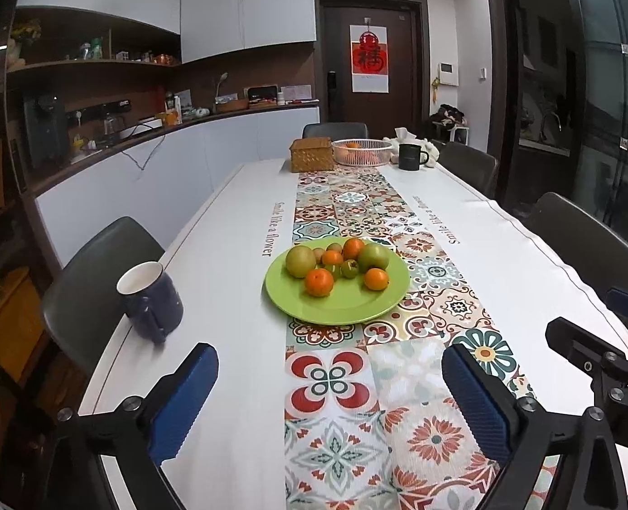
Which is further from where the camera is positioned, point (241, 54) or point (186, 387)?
point (241, 54)

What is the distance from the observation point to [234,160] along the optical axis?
1.98m

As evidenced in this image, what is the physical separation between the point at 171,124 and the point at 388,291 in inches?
70.83

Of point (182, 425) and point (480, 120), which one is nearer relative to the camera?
point (182, 425)

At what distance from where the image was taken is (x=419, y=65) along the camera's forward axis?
1890mm

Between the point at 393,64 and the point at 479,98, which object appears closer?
the point at 479,98

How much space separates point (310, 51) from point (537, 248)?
214.1 centimetres

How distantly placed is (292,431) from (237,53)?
225.9 centimetres

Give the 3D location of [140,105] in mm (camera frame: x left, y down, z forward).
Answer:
(1278, -1102, 1530)

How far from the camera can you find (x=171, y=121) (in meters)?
1.51

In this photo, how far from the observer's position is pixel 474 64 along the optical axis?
1533mm

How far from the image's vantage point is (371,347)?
317 mm

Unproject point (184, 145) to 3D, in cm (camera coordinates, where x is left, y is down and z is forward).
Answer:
(82.6, -69.9, 153.3)

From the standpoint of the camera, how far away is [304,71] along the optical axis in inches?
73.88

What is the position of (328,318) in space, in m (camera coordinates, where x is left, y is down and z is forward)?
(-0.018, 0.079, 0.343)

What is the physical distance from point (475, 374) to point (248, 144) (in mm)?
2115

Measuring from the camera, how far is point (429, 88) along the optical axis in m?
1.93

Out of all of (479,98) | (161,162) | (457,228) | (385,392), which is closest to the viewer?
(385,392)

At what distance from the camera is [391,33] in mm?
1813

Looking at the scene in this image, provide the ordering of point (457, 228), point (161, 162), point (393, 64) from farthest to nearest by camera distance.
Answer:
point (393, 64)
point (161, 162)
point (457, 228)

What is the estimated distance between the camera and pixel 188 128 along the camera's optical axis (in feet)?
5.15

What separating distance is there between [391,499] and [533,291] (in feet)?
1.31

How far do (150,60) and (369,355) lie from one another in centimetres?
234.8
